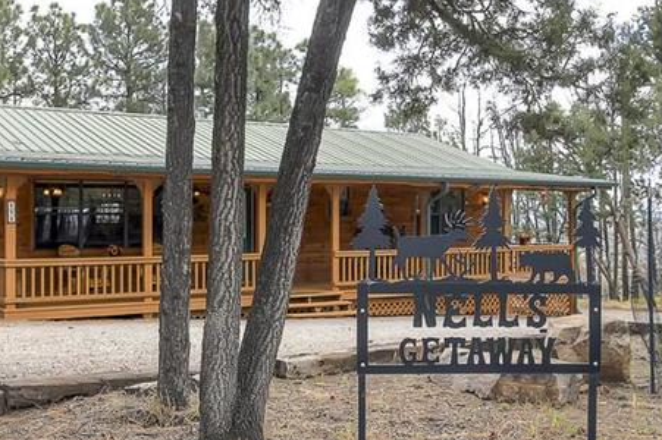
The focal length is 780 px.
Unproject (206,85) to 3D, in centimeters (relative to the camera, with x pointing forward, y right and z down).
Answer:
(2331, -370, -396)

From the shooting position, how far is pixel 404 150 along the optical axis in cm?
1809

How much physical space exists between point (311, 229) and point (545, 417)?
10671 millimetres

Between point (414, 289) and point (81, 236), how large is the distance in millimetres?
11491

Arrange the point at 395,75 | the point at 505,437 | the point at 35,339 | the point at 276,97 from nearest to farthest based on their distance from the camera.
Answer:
the point at 505,437, the point at 395,75, the point at 35,339, the point at 276,97

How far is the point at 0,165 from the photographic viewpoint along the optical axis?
11.0 meters

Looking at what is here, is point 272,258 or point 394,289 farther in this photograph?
point 272,258

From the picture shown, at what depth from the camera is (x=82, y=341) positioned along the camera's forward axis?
9.35 metres

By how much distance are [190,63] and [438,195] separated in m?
12.1

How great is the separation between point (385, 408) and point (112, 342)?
15.3ft

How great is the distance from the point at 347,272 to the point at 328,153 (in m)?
3.00

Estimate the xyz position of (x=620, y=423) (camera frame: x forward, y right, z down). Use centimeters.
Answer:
(557, 204, 144)

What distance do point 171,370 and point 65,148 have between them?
8.97 meters

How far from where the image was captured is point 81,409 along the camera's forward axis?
17.4 ft

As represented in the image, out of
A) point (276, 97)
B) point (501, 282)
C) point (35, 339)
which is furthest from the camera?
point (276, 97)

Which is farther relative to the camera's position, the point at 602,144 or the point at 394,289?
the point at 602,144

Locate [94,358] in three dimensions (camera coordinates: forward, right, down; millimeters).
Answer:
(7957, -2444, 1433)

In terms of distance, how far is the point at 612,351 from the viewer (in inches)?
280

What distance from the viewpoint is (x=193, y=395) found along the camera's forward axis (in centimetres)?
556

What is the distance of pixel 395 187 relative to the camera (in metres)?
16.4

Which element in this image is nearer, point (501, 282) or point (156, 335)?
point (501, 282)

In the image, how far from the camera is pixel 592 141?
1619 cm

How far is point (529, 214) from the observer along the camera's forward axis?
2622 cm
